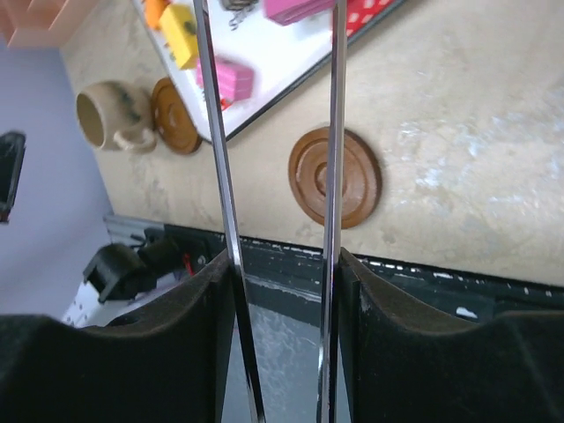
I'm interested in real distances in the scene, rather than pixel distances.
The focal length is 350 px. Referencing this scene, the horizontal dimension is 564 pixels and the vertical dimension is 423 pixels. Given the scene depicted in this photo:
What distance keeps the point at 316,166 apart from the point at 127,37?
1.241 ft

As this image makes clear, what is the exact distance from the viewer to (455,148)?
286 mm

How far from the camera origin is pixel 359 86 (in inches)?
12.55

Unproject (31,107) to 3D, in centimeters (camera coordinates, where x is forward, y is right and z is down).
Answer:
(68.8, -51.7, -22.0)

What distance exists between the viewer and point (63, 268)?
748 mm

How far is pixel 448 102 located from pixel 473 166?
0.056 meters

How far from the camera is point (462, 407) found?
4.5cm

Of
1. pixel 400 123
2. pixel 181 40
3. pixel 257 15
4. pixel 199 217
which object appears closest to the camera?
pixel 400 123

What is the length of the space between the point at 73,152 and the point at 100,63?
0.247 metres

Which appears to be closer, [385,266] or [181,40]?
[385,266]

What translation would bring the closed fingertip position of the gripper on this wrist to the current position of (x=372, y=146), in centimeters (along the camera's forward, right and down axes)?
(18.2, 8.2, -8.2)

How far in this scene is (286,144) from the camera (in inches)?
15.59

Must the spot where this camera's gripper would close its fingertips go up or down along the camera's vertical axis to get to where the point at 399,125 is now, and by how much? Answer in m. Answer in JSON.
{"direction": "up", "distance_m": 0.097}

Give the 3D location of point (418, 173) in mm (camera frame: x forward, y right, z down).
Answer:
(313, 118, -39)

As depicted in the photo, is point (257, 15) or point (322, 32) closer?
point (322, 32)

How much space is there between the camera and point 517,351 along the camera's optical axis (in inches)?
1.33

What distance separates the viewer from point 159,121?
1.721 feet

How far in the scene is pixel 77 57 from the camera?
0.637 m

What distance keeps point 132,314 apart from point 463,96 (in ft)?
0.922

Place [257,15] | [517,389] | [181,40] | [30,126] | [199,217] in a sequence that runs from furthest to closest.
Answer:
[30,126], [199,217], [181,40], [257,15], [517,389]

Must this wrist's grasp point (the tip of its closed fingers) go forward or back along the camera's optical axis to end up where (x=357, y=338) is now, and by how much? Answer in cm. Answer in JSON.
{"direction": "back", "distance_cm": 5.6}

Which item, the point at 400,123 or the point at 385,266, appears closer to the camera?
the point at 400,123

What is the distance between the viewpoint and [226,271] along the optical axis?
0.377 ft

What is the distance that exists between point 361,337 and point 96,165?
0.843m

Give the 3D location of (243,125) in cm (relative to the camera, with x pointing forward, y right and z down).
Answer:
(40.4, -5.2, -10.6)

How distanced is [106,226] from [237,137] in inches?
21.47

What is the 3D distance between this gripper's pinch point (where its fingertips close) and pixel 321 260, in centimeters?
27.9
